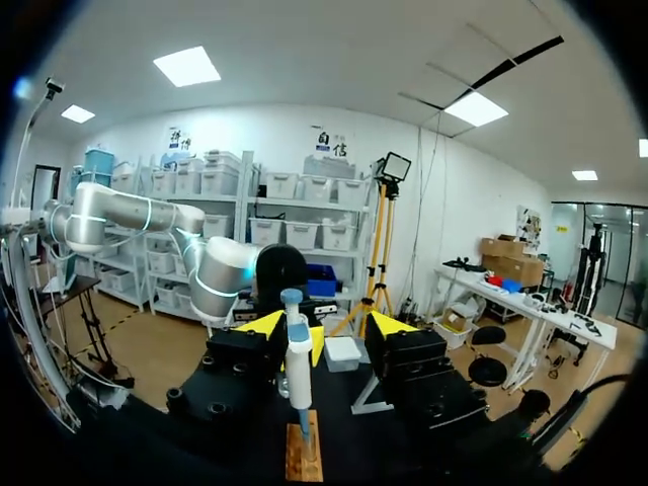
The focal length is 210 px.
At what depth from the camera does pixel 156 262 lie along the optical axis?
171.4cm

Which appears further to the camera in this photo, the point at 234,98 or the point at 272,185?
the point at 234,98

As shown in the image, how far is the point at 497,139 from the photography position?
2.124 m

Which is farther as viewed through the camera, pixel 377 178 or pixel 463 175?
pixel 463 175

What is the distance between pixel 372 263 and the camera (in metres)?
1.856

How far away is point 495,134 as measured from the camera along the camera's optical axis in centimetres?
201.5

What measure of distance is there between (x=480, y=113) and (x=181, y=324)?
4.080 m

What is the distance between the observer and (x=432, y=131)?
2509mm

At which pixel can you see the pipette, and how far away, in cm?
(297, 371), 15.9 cm

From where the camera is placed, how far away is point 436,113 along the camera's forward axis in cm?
203.6

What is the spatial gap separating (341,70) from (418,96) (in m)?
0.875

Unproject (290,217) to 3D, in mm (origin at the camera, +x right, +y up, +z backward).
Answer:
(-411, 211, -2271)

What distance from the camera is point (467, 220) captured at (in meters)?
2.704

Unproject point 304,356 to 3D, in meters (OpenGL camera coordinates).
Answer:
(-0.020, -0.100, -0.158)

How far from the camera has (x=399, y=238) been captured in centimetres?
254.7

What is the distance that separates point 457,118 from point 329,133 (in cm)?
164.4

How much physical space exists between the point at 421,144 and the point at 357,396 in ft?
9.474

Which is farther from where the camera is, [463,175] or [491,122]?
[463,175]
